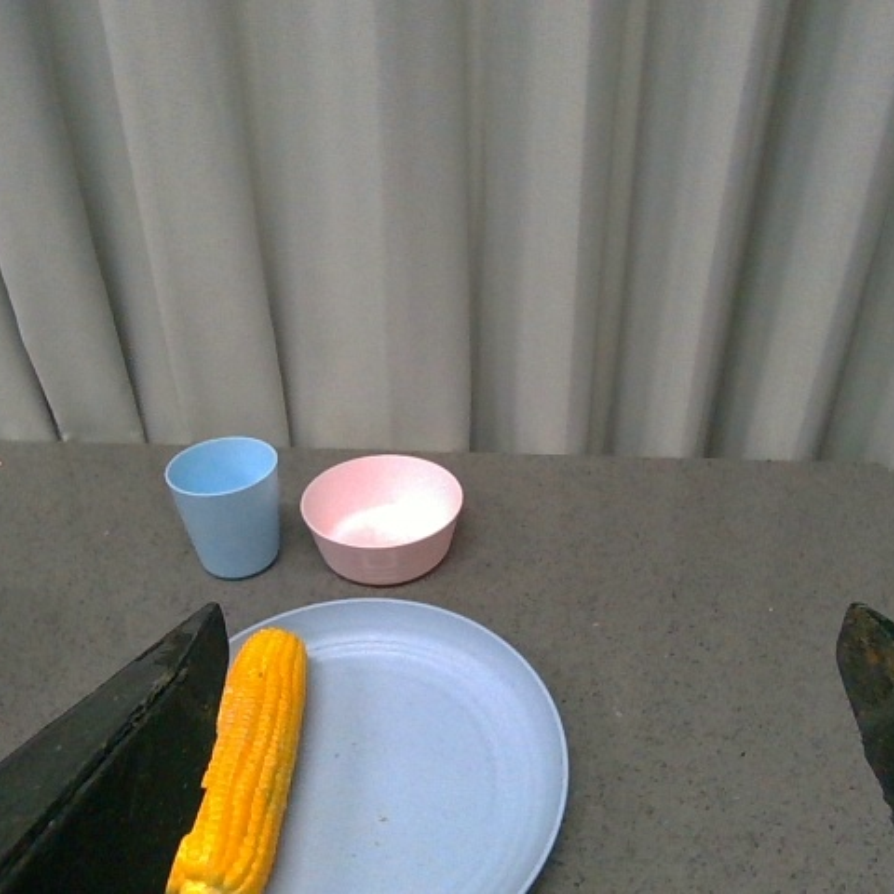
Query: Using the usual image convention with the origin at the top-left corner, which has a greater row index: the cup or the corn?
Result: the corn
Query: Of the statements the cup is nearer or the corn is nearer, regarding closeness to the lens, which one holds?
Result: the corn is nearer
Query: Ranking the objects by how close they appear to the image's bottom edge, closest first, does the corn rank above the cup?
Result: yes
